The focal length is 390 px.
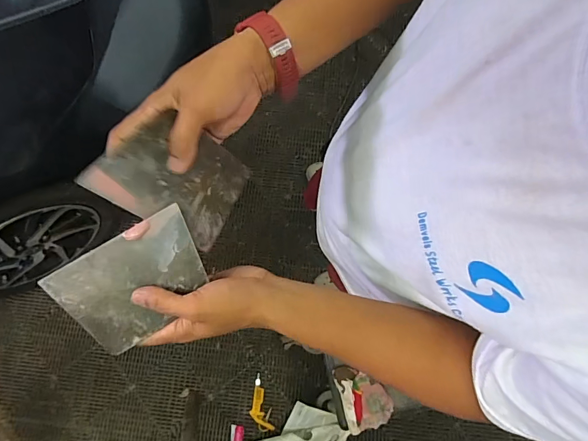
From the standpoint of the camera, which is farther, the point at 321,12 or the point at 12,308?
the point at 12,308

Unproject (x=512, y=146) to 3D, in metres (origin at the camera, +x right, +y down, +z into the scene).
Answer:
(0.129, -0.044, 0.232)

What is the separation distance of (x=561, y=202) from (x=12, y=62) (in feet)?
3.83

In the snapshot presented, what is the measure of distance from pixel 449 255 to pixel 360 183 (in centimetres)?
13.5

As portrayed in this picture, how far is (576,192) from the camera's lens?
0.20 meters

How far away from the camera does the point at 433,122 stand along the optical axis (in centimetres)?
29.4

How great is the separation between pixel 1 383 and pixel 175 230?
1.50 m

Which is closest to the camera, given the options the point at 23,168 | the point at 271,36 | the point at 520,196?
the point at 520,196

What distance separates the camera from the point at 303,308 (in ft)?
1.27

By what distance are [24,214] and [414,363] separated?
113.3cm

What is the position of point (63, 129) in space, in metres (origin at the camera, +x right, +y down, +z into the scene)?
(-0.606, -0.240, 1.020)

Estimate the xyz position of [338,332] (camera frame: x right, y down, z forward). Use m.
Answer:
(0.043, 0.109, 0.382)

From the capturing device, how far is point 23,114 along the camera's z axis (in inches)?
40.88

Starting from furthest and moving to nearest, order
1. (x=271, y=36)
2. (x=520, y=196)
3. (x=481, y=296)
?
(x=271, y=36) > (x=481, y=296) > (x=520, y=196)

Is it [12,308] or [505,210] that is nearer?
[505,210]

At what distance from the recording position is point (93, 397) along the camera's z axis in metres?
1.39

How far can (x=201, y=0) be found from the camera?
994mm

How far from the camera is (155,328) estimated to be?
388mm

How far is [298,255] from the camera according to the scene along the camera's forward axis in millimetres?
1496

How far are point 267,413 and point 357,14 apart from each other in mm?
1336

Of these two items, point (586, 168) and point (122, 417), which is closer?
point (586, 168)

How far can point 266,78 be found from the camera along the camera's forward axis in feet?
1.21

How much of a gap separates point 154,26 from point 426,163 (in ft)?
2.97
